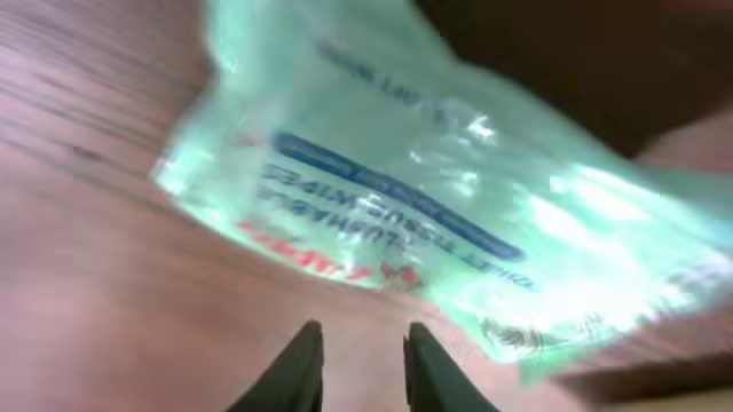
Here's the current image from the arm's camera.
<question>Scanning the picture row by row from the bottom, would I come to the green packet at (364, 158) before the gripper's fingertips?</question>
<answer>No</answer>
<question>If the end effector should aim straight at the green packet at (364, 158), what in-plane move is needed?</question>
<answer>Right by 0 millimetres / up by 44 millimetres</answer>
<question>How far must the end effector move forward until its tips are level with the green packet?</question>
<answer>15 millimetres</answer>
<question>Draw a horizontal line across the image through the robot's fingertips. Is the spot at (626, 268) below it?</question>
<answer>No</answer>
